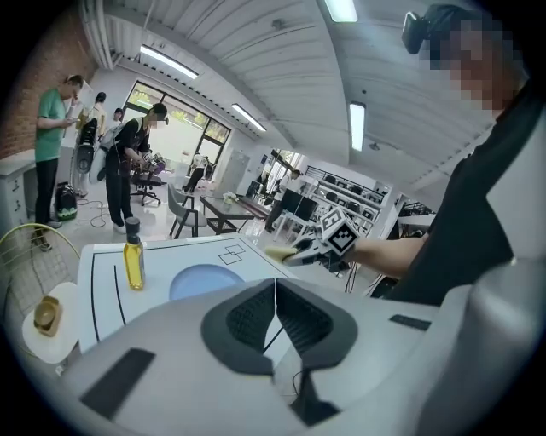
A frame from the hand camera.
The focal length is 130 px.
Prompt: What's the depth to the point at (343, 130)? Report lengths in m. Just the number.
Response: 2.00

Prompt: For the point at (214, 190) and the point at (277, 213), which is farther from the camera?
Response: point at (214, 190)

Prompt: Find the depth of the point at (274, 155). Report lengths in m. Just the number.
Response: 4.53

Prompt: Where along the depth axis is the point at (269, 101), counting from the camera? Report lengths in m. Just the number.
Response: 2.28

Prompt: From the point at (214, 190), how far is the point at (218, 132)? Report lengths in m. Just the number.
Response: 2.09

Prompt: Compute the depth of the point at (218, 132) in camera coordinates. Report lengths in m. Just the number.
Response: 3.86

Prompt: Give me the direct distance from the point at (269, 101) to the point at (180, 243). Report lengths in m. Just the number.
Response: 3.22

